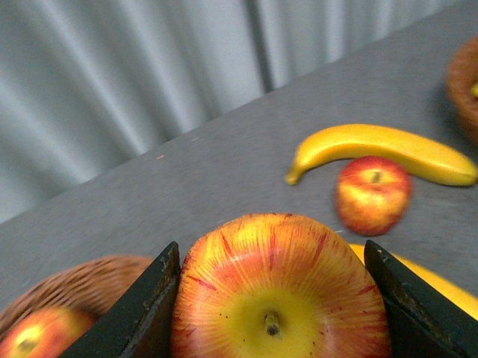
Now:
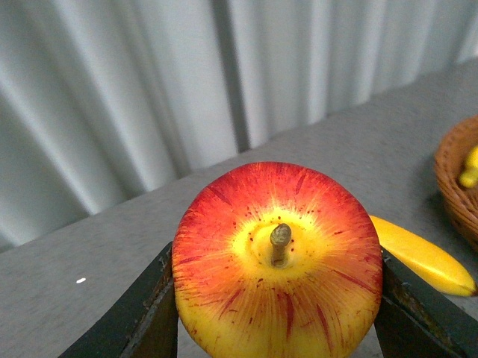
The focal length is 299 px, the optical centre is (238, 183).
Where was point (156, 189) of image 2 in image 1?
[193, 129]
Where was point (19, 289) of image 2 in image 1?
[92, 211]
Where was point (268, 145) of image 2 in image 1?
[291, 84]
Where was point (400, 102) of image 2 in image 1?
[421, 32]
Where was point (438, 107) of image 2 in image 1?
[461, 32]
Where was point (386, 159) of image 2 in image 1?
[403, 85]
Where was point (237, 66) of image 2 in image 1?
[259, 7]
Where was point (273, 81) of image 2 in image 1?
[293, 21]
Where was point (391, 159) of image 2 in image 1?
[409, 85]
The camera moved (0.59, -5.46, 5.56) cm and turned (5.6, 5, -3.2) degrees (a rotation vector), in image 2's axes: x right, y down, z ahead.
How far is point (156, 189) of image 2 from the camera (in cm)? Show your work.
Same point in image 1: (193, 129)
Lens distortion: small
Without the rotation = (193, 129) rotated by (-5.6, -5, 3.2) degrees = (169, 155)
Disparity in y = 155 − 189 = -34 px
Pixels from centre = 155 − 183 = -28 px
Depth = (focal length × move down − pixels from centre × move ahead) ÷ disparity = (299 × (-5.46) − (-28) × 5.56) ÷ (-34) = (-1632.54 − (-155.68)) ÷ (-34) = -1476.86 ÷ (-34) = 43.4 cm
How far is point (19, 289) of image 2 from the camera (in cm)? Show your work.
Same point in image 1: (92, 211)
Lens distortion: small
Without the rotation = (92, 211) rotated by (-5.6, -5, 3.2) degrees = (54, 233)
Disparity in y = 233 − 289 = -56 px
Pixels from centre = 233 − 183 = 50 px
Depth = (focal length × move down − pixels from centre × move ahead) ÷ disparity = (299 × (-5.46) − 50 × 5.56) ÷ (-56) = (-1632.54 − 278) ÷ (-56) = -1910.54 ÷ (-56) = 34.1 cm
